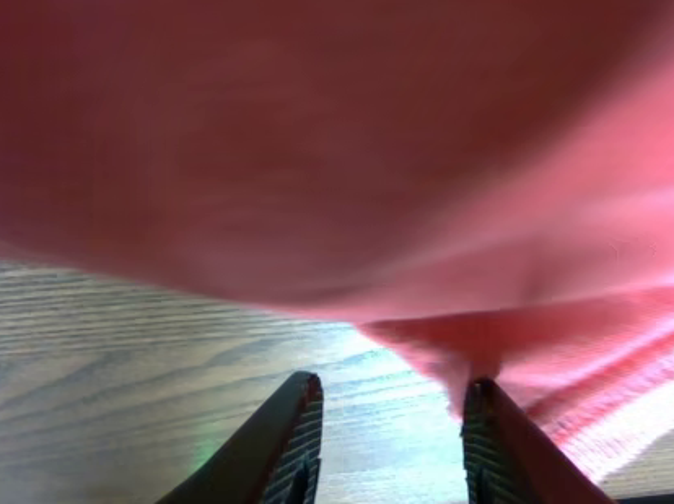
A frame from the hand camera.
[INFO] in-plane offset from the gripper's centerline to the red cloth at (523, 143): 3 centimetres right and 4 centimetres up
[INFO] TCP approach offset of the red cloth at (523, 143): 4 centimetres
